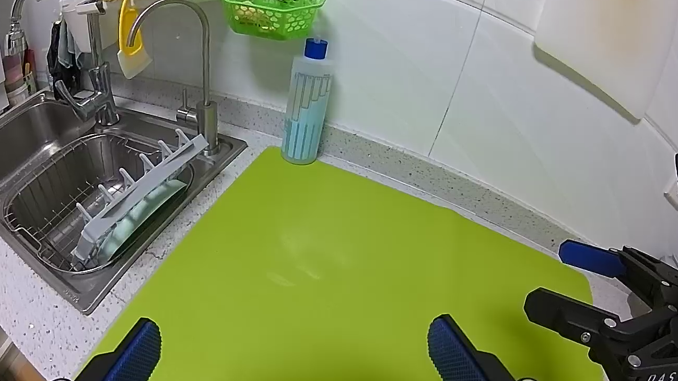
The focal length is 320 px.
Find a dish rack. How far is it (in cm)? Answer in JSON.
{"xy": [128, 197], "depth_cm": 32.1}
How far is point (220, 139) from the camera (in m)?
0.566
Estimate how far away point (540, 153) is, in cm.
39.5
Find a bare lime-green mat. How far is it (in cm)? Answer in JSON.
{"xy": [318, 289], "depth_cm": 37.5}
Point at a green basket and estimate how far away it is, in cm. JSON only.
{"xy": [271, 13], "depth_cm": 35.0}
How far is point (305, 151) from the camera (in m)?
0.518
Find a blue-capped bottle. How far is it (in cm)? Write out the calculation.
Pixel: (308, 107)
Endpoints: (287, 98), (327, 104)
Apparent size = √((327 − 287)² + (104 − 98)²) = 40 px
True size ≈ 6.2 cm
Distance from the camera = focal length × true size ÷ apparent size = 320 × 6.2 ÷ 40 = 49.6 cm
